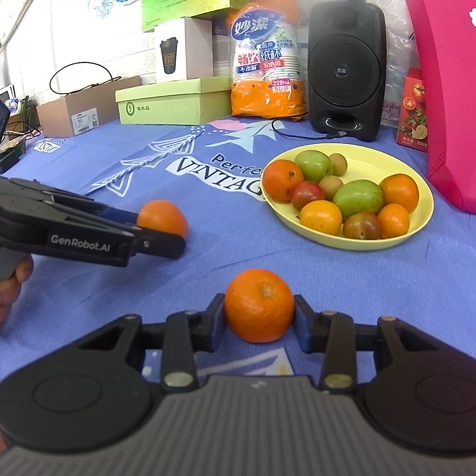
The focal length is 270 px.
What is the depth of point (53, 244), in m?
0.11
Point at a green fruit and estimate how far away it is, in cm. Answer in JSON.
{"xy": [355, 197], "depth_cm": 22.5}
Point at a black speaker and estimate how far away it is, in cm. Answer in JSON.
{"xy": [347, 38], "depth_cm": 31.4}
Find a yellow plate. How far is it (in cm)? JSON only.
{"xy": [369, 164], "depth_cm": 32.3}
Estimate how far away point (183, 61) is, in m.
0.48
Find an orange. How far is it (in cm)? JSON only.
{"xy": [259, 306], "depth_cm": 11.7}
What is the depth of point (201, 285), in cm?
19.2
